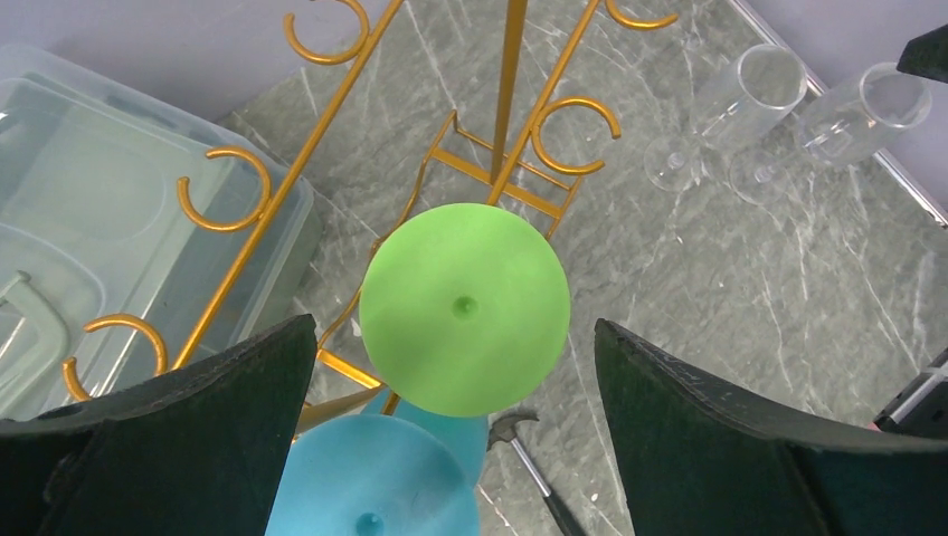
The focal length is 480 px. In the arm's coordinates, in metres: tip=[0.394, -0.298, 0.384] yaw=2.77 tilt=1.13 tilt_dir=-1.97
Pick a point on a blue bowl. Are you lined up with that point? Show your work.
Blue bowl: at (373, 482)
Spot straight below the gripper: (452, 335)
Offset right in the picture ≈ -0.026 m
Offset up in the picture ≈ -0.050 m
Picture right, in the arm's axes = (cos(yaw), sin(yaw)) = (cos(2.77), sin(2.77)) = (-0.932, 0.363)
Picture up, in the arm's axes = (-sin(yaw), cos(yaw)) = (-0.363, -0.932)
Move = offset right * picture right + offset up * picture up = -0.026 * (-0.932, 0.363) + (-0.050) * (-0.363, -0.932) = (0.042, 0.037) m
New position = tip + move = (0.394, -0.298) + (0.042, 0.037) = (0.436, -0.261) m
Length of the move = sqrt(0.042^2 + 0.037^2) = 0.056 m
Lined up (within 0.02 m)? 0.056 >= 0.02, so no
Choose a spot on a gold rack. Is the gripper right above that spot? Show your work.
Gold rack: at (258, 223)
Spot straight below the gripper: (452, 335)
Offset right in the picture ≈ -0.076 m
Offset up in the picture ≈ 0.042 m
Picture right, in the arm's axes = (cos(yaw), sin(yaw)) = (cos(2.77), sin(2.77)) = (-0.932, 0.363)
Picture up, in the arm's axes = (-sin(yaw), cos(yaw)) = (-0.363, -0.932)
Move = offset right * picture right + offset up * picture up = -0.076 * (-0.932, 0.363) + 0.042 * (-0.363, -0.932) = (0.056, -0.067) m
New position = tip + move = (0.394, -0.298) + (0.056, -0.067) = (0.450, -0.365) m
Length of the move = sqrt(0.056^2 + (-0.067)^2) = 0.087 m
Lined up (within 0.02 m)? 0.087 >= 0.02, so no
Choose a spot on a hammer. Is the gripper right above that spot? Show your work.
Hammer: at (504, 424)
Spot straight below the gripper: (452, 335)
Offset right in the picture ≈ 0.058 m
Offset up in the picture ≈ -0.053 m
Picture right, in the arm's axes = (cos(yaw), sin(yaw)) = (cos(2.77), sin(2.77)) = (-0.932, 0.363)
Picture up, in the arm's axes = (-sin(yaw), cos(yaw)) = (-0.363, -0.932)
Move = offset right * picture right + offset up * picture up = 0.058 * (-0.932, 0.363) + (-0.053) * (-0.363, -0.932) = (-0.035, 0.070) m
New position = tip + move = (0.394, -0.298) + (-0.035, 0.070) = (0.359, -0.228) m
Length of the move = sqrt((-0.035)^2 + 0.070^2) = 0.078 m
Lined up (within 0.02 m)? 0.078 >= 0.02, so no
